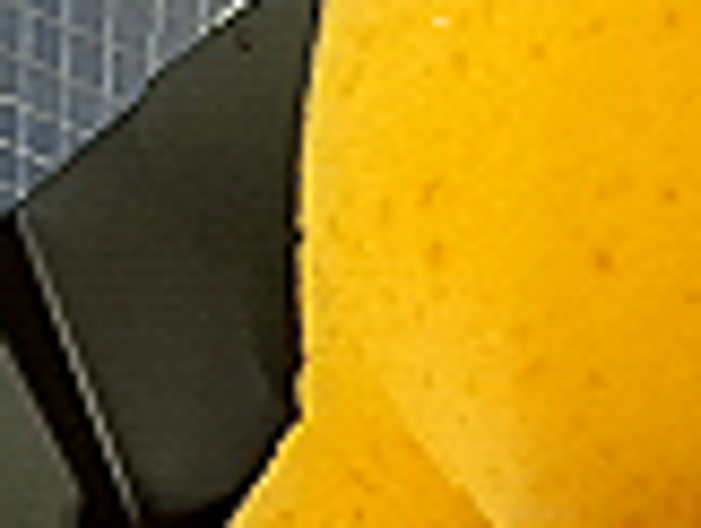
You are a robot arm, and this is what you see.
[request] How far does the camera sit from the point at 142,246?
1) 13.6 in
2) 9.6 in
3) 19.3 in
[reply] 3
[request] Is the point at 212,298 at less than 29 in from the camera?
1) Yes
2) No
[reply] 1
[request] Say how far the point at 168,359 is from the point at 212,298.
1) 2.4 in
2) 3.8 in
[reply] 1
